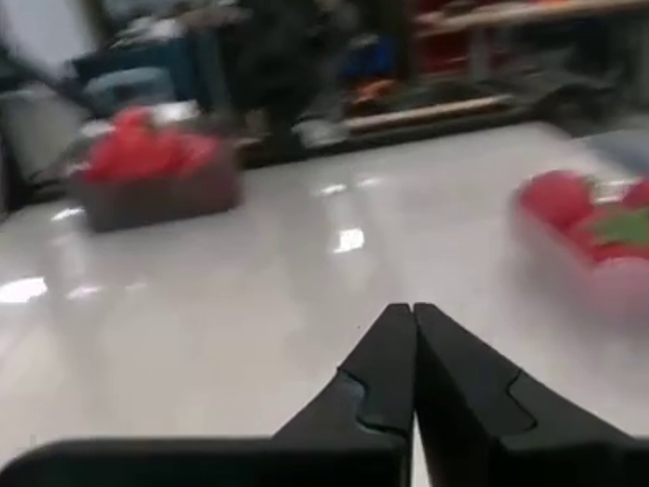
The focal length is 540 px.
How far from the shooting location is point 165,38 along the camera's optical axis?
2453 millimetres

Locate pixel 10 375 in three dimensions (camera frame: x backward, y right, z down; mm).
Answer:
(-393, -219, 92)

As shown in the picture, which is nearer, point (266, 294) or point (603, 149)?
point (266, 294)

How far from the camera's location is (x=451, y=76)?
3727 mm

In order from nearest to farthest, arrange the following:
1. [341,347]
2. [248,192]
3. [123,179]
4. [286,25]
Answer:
[341,347] < [286,25] < [123,179] < [248,192]

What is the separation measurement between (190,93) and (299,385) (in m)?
2.43

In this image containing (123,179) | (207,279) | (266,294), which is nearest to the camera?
(266,294)

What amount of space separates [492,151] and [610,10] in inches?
130.09

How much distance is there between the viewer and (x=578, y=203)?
36.0cm

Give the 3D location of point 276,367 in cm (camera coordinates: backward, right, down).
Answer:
(-35.3, -3.0, 8.0)

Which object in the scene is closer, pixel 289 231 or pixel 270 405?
pixel 270 405

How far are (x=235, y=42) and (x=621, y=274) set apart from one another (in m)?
0.42

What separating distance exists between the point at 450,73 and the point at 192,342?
3732 millimetres

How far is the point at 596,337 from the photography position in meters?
0.33

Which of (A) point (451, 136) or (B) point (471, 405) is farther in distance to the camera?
(A) point (451, 136)

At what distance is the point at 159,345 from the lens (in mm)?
396

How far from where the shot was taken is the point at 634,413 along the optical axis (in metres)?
0.27

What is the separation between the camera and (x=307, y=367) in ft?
1.14

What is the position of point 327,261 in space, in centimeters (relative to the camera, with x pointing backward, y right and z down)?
(-47.3, 0.4, 1.6)

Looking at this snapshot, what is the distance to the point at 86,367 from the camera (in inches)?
15.27

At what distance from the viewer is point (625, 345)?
1.034 feet

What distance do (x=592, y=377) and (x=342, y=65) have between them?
0.40m

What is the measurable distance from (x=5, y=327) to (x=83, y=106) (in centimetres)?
34.3
